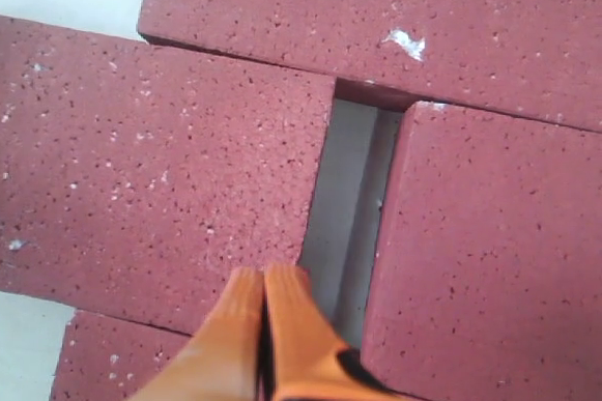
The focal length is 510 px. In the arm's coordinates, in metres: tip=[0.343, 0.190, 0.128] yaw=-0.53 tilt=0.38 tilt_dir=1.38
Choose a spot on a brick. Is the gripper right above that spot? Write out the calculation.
Brick: pixel (483, 323)
Where the gripper would land: (292, 246)
Error right in the image ≈ 0.077 m
Error up in the image ≈ -0.027 m
Image right, in the arm's axes = (cos(yaw), sin(yaw)) = (cos(-0.53), sin(-0.53)) = (0.863, -0.506)
Image up, in the arm's axes = (-sin(yaw), cos(yaw)) = (0.506, 0.863)
Move = error right * image right + error up * image up = 0.077 * (0.863, -0.506) + (-0.027) * (0.506, 0.863) = (0.053, -0.062) m
New position = tip + move = (0.343, 0.190) + (0.053, -0.062) = (0.396, 0.128) m
Length of the move = sqrt(0.053^2 + (-0.062)^2) = 0.082 m
Lined up (within 0.02 m)? 0.082 >= 0.02, so no
